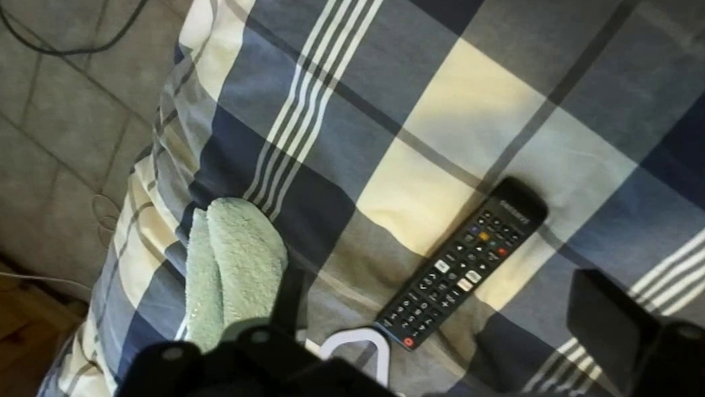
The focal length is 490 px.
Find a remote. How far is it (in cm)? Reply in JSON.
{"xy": [466, 265], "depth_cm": 38.4}
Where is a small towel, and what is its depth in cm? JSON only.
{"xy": [244, 262], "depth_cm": 43.5}
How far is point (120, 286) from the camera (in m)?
0.609
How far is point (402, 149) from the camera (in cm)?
38.3
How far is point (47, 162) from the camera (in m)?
1.538
